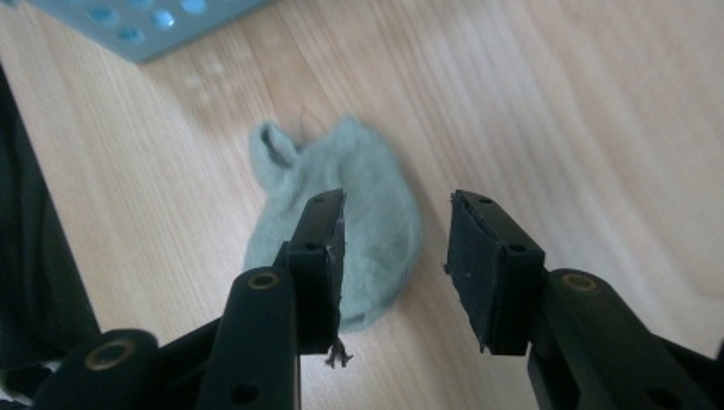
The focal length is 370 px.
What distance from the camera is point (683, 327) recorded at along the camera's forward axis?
15.4cm

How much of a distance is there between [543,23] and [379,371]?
17.2 cm

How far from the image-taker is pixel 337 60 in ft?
0.563

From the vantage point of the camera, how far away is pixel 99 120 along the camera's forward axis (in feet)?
0.578

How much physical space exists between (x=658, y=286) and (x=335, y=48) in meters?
0.175

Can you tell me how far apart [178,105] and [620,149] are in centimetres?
20.2

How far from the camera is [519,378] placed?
6.16 inches

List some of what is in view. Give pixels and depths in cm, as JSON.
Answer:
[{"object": "green sock", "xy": [376, 216], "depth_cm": 16.3}]

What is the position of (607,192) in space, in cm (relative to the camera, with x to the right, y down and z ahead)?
(10.7, -0.5, 16.0)

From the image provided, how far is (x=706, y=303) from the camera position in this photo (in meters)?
0.155

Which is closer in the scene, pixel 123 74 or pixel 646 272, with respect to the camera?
pixel 646 272

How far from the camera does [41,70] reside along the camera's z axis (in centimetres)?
18.0

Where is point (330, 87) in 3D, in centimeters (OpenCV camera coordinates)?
(-1.4, -5.4, 17.1)

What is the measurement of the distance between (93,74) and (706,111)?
0.281 m

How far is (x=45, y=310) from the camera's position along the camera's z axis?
231 millimetres

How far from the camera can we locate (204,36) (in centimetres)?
17.6
